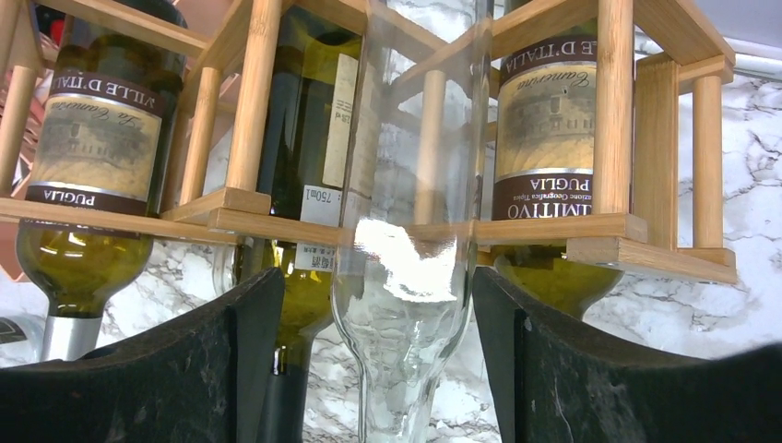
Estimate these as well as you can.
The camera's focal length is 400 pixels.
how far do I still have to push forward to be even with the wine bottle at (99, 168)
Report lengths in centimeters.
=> 10.2
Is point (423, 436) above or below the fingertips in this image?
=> Below.
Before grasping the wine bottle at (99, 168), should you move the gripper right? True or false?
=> False.
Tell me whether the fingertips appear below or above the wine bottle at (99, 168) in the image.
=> Below.
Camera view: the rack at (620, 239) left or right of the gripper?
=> right
